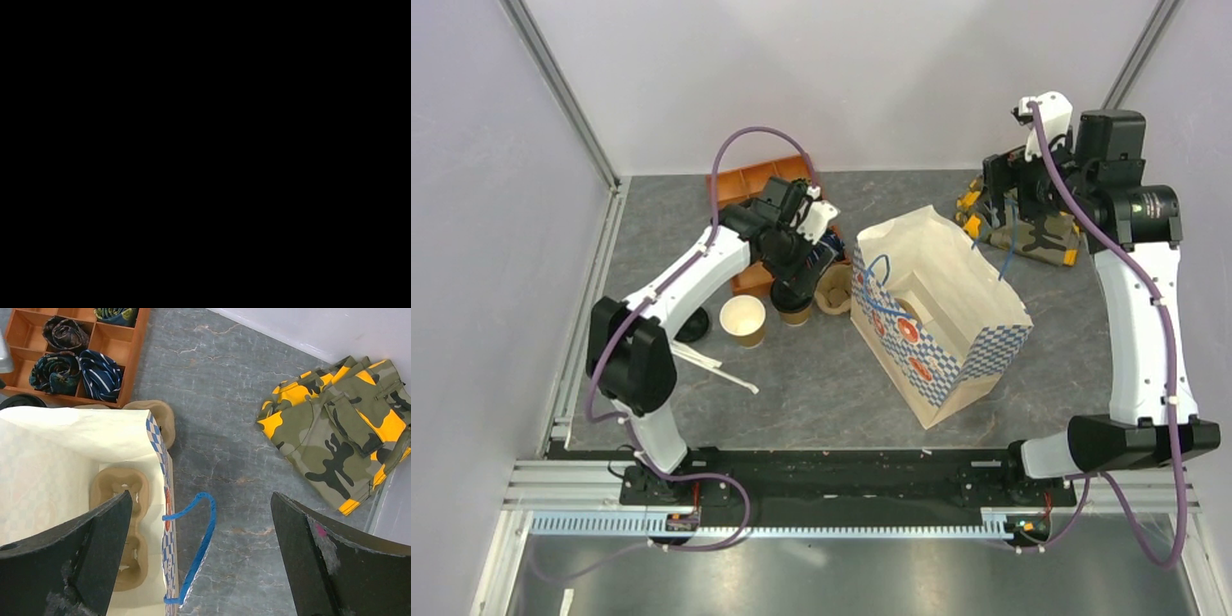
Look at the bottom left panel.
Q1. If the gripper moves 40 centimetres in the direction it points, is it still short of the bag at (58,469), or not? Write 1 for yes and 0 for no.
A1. 0

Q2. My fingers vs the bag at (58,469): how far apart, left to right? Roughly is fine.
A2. Left 21 centimetres.

